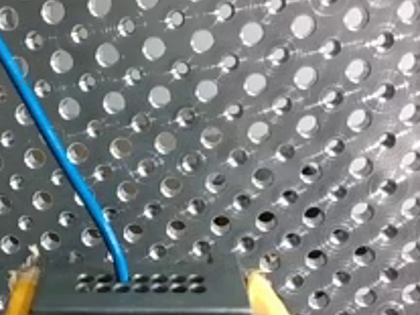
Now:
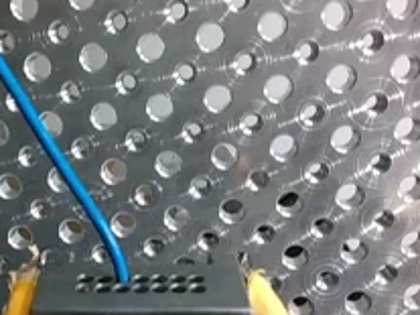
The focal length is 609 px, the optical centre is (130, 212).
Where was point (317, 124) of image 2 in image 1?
[336, 107]
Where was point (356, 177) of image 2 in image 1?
[366, 152]
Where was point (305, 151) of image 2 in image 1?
[325, 129]
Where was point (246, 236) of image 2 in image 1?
[273, 199]
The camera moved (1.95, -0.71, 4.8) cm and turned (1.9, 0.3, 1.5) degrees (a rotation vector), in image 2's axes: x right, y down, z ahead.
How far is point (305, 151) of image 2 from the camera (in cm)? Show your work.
In image 1: (325, 129)
Lens distortion: small
With the camera's turn undone = (325, 129) rotated by (-1.9, -0.3, -1.5) degrees = (319, 145)
Shift in x = 319 - 305 = 14 px
Pixels from centre = 319 - 130 = 189 px
Depth = (focal length * move right - pixels from centre * move ahead) / shift = (609 * 1.95 - 189 * 4.8) / 14 = (1187.55 - 907.2) / 14 = 280.35 / 14 = 20.0 cm
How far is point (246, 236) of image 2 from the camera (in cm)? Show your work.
In image 1: (273, 199)
Lens distortion: small
With the camera's turn undone = (273, 199) rotated by (-1.9, -0.3, -1.5) degrees = (269, 216)
Shift in x = 269 - 246 = 23 px
Pixels from centre = 269 - 130 = 139 px
Depth = (focal length * move right - pixels from centre * move ahead) / shift = (609 * 1.95 - 139 * 4.8) / 23 = (1187.55 - 667.2) / 23 = 520.35 / 23 = 22.6 cm
